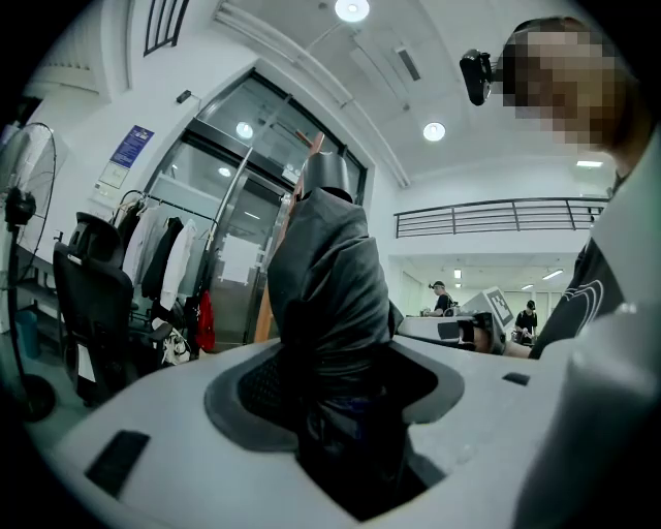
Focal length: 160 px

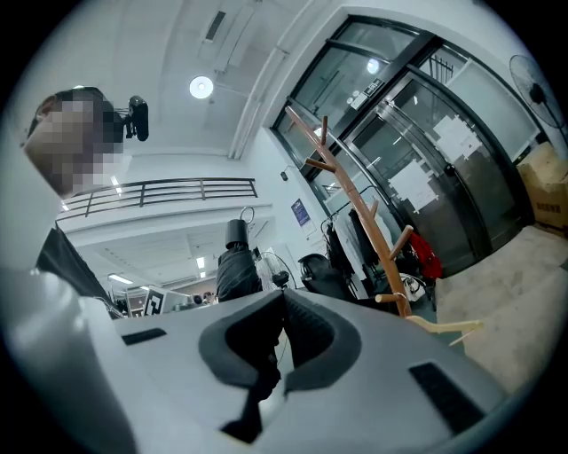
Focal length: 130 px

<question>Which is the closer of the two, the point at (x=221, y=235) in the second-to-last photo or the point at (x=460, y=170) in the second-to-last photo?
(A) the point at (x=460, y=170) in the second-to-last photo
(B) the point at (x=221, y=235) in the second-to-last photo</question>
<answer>B</answer>
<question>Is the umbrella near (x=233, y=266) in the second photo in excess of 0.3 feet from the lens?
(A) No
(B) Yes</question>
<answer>B</answer>
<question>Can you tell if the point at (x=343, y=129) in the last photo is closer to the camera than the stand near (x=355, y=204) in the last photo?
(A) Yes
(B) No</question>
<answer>B</answer>
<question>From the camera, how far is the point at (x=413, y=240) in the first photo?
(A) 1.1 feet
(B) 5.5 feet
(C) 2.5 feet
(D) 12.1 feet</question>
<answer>D</answer>
